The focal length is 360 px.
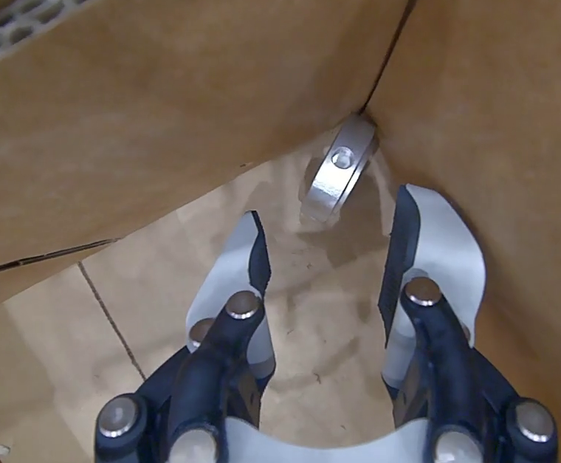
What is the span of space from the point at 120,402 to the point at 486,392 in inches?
2.91

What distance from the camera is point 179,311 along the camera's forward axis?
21.6cm

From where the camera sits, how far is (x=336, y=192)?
0.156 meters

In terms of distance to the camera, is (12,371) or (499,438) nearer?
(499,438)

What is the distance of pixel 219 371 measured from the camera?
7.7 centimetres

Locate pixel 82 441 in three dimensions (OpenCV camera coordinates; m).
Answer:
(-0.115, 0.123, 0.238)

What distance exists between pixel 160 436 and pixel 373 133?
13.0 cm

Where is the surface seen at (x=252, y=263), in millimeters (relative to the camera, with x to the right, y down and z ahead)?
(-8, 10, 105)

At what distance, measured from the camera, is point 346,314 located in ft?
0.666

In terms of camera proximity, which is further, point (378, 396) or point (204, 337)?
point (378, 396)

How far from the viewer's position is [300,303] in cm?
20.6

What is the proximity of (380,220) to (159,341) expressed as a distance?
140mm

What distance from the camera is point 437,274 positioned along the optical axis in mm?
90

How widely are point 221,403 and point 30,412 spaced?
0.228m

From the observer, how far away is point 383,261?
19.4 cm

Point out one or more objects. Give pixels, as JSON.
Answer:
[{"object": "metal ring", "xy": [337, 165]}]

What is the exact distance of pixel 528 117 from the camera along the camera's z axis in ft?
0.172

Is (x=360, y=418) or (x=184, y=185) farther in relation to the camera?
(x=360, y=418)
